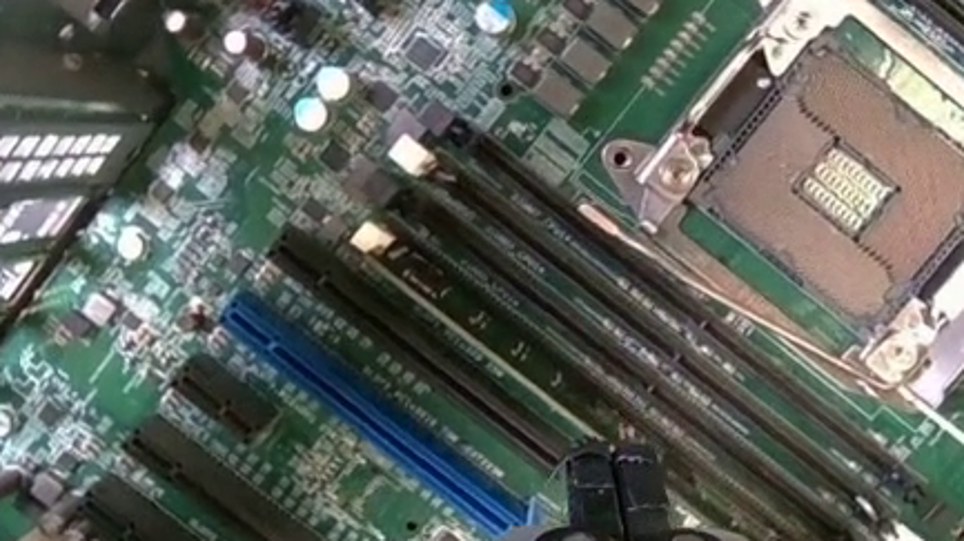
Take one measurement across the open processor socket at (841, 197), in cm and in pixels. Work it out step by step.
True size ≈ 6.4 cm
Edge pixels: (782, 271), (948, 65)
Apparent size = √((948 − 782)² + (271 − 65)²) = 265 px
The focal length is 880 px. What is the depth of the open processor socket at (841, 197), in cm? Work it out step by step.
Distance from the camera = focal length × true size ÷ apparent size = 880 × 6.4 ÷ 265 = 21.3 cm
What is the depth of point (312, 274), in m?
0.21
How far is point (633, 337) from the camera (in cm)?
21.3
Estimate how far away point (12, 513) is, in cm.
22.5
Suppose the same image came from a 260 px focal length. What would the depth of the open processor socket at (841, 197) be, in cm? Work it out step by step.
Distance from the camera = focal length × true size ÷ apparent size = 260 × 6.4 ÷ 265 = 6.3 cm
